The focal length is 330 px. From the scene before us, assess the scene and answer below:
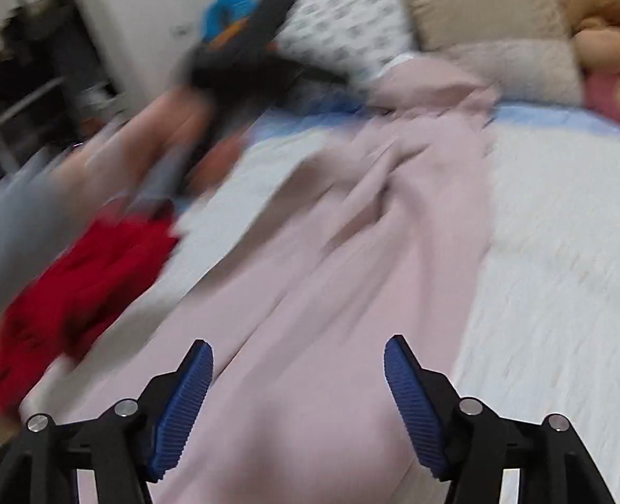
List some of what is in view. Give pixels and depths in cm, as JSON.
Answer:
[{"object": "pink garment", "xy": [352, 234], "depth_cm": 36.1}, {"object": "crumpled red cloth", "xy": [83, 292], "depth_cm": 41.6}]

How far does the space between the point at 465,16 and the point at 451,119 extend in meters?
0.28

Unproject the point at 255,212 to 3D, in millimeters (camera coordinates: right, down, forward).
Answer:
(-90, -66, 527)

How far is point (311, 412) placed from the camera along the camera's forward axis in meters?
0.22

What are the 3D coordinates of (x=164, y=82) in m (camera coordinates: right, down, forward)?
(-0.725, -0.860, 1.344)

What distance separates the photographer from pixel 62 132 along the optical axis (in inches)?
80.64

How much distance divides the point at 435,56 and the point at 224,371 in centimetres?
76.4

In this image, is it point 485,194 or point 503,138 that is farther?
point 503,138

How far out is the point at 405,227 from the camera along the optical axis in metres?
0.34

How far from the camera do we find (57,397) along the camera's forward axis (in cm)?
33.5

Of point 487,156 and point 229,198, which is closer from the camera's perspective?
point 487,156

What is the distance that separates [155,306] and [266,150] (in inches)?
18.91

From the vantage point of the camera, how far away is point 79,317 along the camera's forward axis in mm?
402

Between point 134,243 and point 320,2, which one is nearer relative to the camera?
point 134,243

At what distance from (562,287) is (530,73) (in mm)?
558

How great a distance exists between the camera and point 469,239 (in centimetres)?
30.6

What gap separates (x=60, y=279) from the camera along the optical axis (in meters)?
0.46

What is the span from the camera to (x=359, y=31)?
0.67 m
